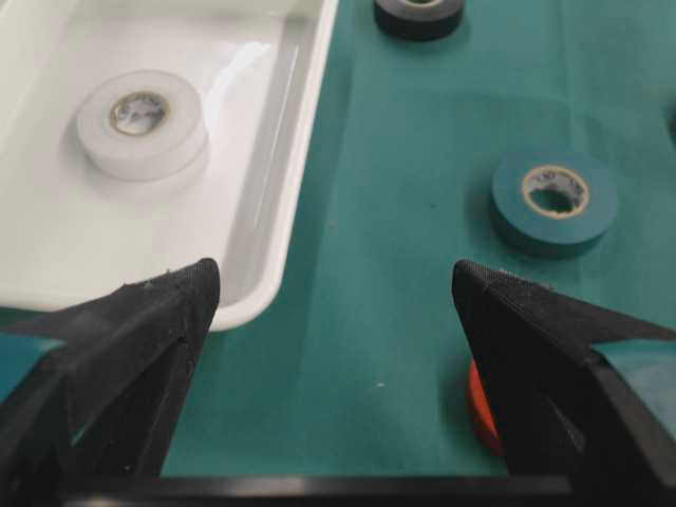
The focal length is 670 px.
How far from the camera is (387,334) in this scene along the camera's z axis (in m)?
0.360

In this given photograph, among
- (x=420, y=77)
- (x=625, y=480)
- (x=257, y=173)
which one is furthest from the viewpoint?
(x=420, y=77)

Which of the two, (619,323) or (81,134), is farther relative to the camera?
(81,134)

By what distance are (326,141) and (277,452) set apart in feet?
0.656

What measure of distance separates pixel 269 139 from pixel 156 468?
0.322m

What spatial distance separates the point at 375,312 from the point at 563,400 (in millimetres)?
262

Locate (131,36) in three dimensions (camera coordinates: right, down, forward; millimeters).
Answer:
(-141, -153, 482)

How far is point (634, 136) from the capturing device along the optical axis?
0.432m

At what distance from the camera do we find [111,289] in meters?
0.374

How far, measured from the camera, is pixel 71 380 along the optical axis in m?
0.091

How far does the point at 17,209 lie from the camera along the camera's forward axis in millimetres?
402

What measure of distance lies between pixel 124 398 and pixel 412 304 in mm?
252

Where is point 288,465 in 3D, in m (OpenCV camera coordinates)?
(-0.019, 0.105, 0.324)

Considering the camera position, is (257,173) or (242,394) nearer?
(242,394)

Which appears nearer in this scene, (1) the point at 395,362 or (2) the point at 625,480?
(2) the point at 625,480

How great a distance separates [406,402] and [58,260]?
21.1 cm

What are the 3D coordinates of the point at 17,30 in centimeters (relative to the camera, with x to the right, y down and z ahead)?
(-20.9, -14.8, 45.1)

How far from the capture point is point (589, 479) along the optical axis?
0.097 m

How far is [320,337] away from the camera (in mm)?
359

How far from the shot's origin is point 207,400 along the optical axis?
0.341 m

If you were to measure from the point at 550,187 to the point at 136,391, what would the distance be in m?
0.323

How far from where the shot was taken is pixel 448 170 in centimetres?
41.9

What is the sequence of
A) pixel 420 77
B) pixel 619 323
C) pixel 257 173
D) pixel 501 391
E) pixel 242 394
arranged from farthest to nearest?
pixel 420 77 → pixel 257 173 → pixel 242 394 → pixel 501 391 → pixel 619 323
